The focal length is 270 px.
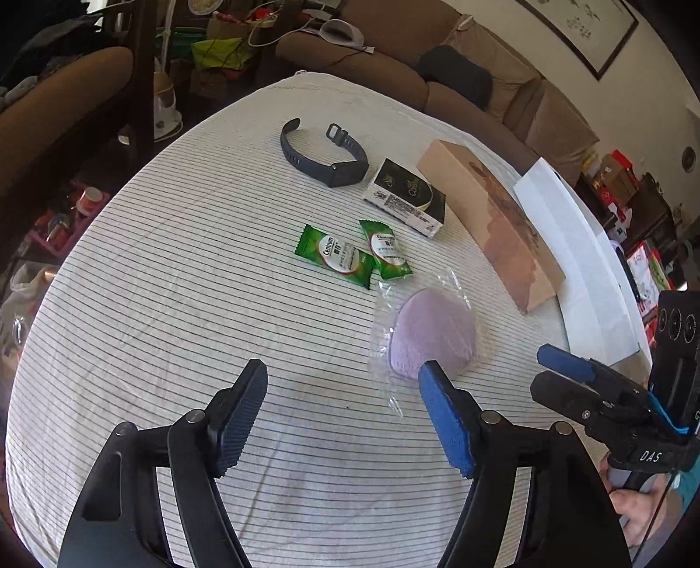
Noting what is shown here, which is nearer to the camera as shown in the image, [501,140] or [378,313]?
[378,313]

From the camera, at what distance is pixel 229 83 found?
855 mm

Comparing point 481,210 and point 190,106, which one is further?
point 190,106

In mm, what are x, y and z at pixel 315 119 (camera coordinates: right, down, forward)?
(-36, -215, 290)

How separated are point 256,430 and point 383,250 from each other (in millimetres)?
148

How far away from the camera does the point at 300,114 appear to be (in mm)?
286

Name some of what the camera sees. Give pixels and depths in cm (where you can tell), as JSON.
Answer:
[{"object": "purple sponge", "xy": [433, 332], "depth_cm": 16.9}, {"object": "white open box", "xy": [577, 262]}, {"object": "long brown cardboard box", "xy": [490, 223], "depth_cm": 25.6}, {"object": "small black-and-white box", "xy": [408, 196], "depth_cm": 21.9}, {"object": "brown sofa", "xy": [393, 65], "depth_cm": 78.8}, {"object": "black wristband", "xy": [348, 173], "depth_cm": 22.4}]

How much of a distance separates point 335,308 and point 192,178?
15.4cm

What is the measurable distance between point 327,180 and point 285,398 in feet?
0.581

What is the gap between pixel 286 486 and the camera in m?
0.107

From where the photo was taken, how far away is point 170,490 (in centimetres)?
8.2

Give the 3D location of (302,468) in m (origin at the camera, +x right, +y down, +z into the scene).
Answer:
(-0.021, 0.091, 0.115)

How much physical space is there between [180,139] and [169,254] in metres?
0.142

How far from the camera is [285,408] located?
12.8 cm

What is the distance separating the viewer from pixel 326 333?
15.9cm

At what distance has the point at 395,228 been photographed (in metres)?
0.231

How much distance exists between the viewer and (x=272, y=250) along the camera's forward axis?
17.3cm

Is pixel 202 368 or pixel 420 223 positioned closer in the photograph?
pixel 202 368
